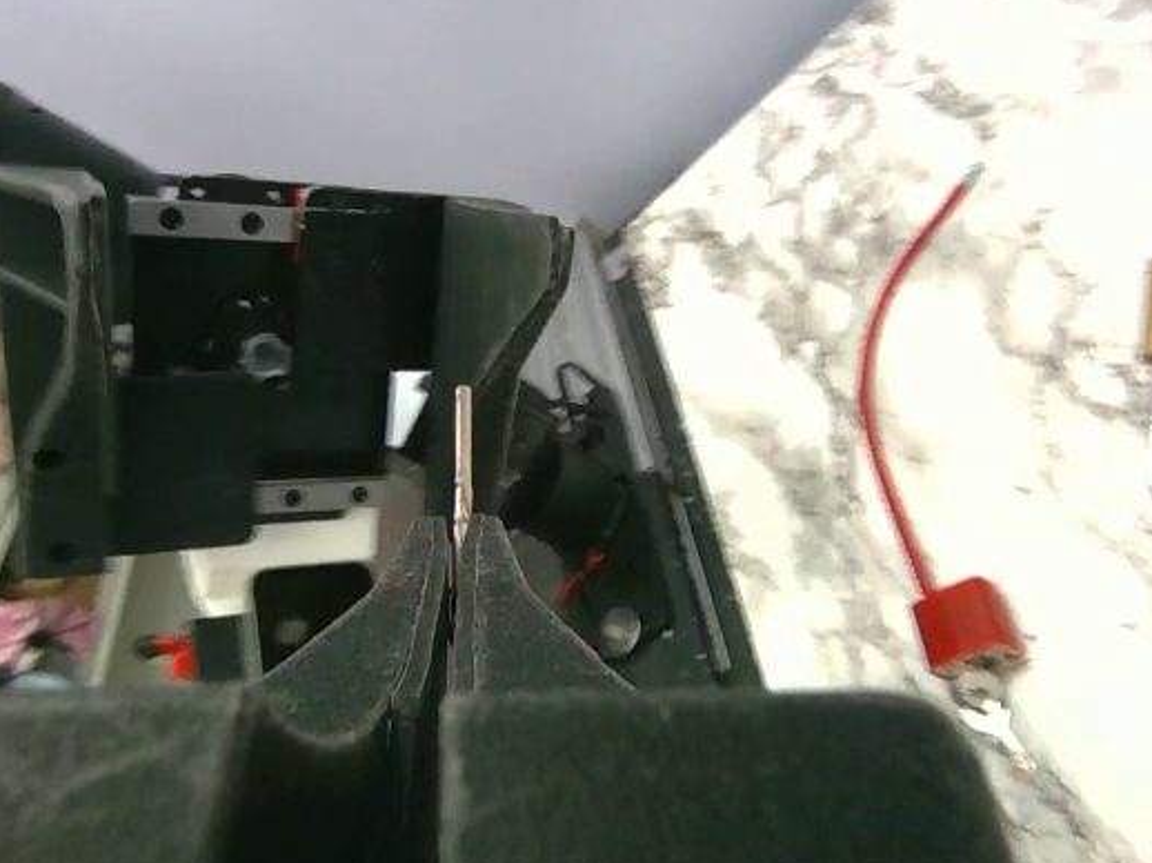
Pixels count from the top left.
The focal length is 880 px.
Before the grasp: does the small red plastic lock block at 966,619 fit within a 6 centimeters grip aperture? yes
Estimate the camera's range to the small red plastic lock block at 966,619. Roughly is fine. 34 centimeters
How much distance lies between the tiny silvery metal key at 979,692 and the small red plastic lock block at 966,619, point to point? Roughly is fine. 3 centimeters
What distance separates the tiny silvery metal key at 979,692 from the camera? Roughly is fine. 35 centimeters
